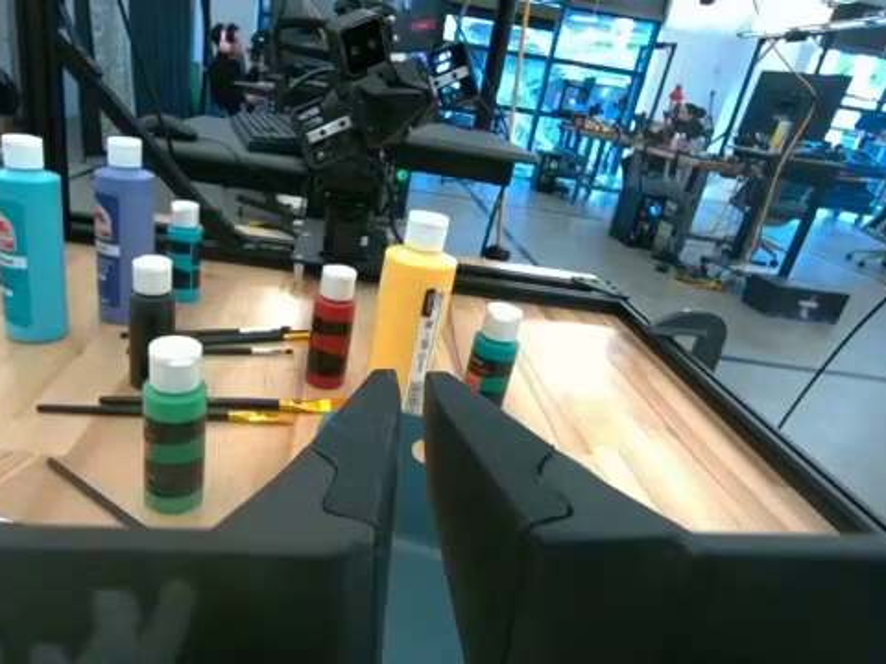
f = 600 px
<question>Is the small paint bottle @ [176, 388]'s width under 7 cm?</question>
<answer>yes</answer>
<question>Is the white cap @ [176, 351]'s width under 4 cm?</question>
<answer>yes</answer>
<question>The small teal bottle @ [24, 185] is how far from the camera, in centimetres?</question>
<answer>It's 42.8 cm away.</answer>
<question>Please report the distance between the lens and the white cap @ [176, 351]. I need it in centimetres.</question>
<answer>It's roughly 30.9 cm from the lens.</answer>
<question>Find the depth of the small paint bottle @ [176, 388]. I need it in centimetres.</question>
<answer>It's roughly 30.8 cm from the lens.</answer>
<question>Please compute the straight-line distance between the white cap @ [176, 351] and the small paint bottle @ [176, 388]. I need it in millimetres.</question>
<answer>Roughly 19 mm.</answer>
